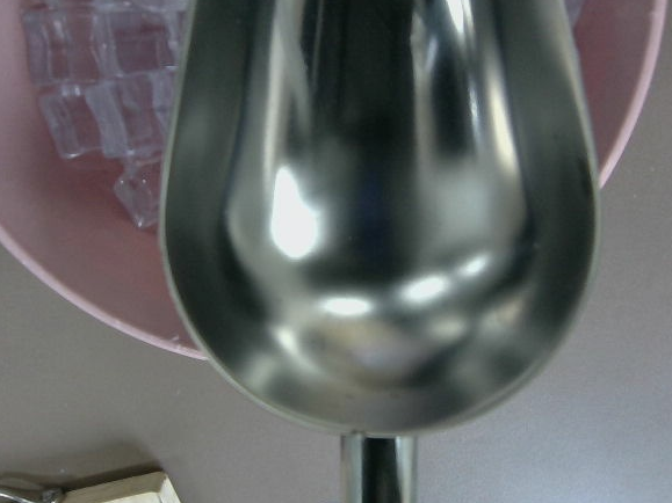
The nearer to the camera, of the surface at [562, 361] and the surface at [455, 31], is the surface at [455, 31].
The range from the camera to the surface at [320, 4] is 13.2 cm.
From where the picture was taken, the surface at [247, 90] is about 13.0 cm away.
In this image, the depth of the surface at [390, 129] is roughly 13.1 cm.
